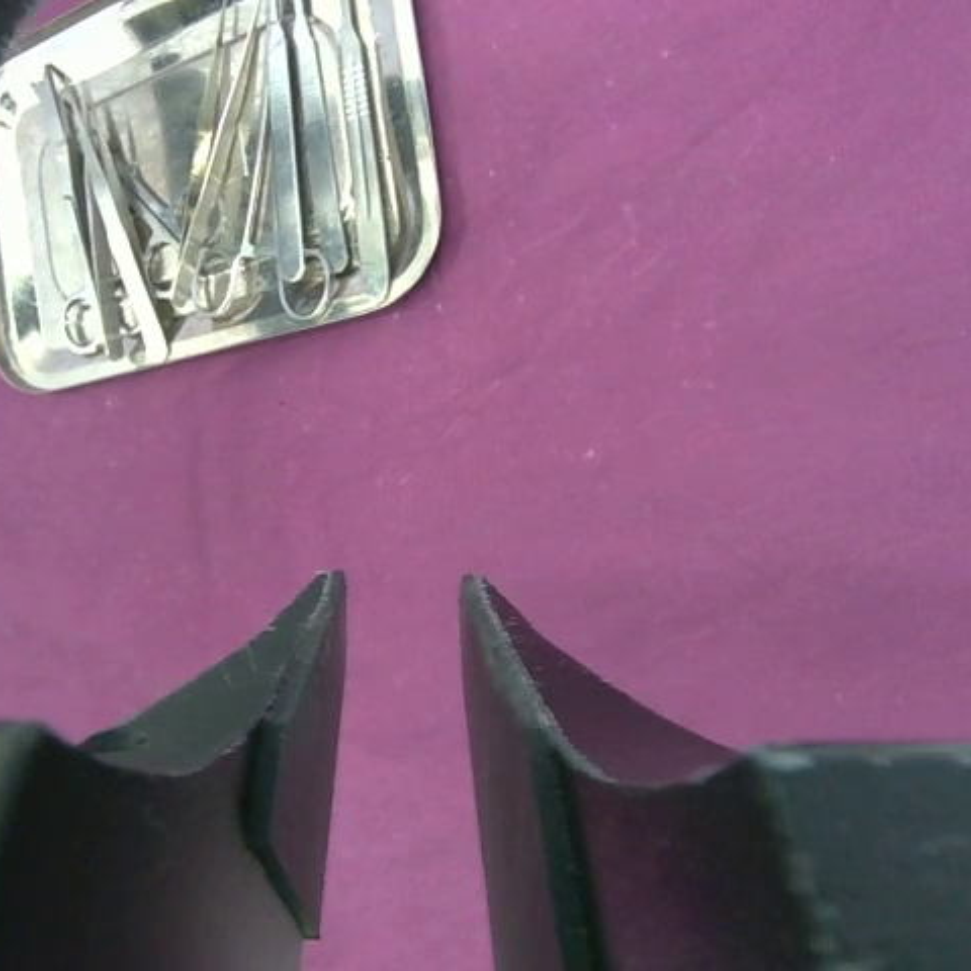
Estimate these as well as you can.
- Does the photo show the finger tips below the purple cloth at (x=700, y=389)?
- yes
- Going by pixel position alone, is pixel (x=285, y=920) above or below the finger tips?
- below
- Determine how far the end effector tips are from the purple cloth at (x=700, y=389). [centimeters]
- 15.9 cm
